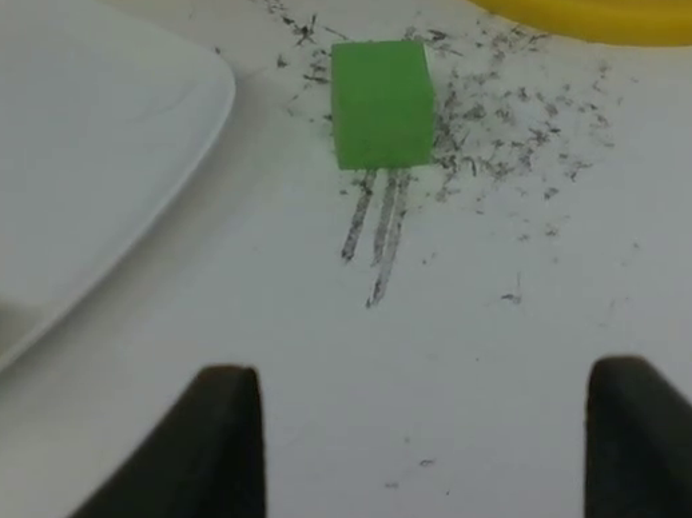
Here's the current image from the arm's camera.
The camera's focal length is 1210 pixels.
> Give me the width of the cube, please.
My estimate is 3.7 cm.
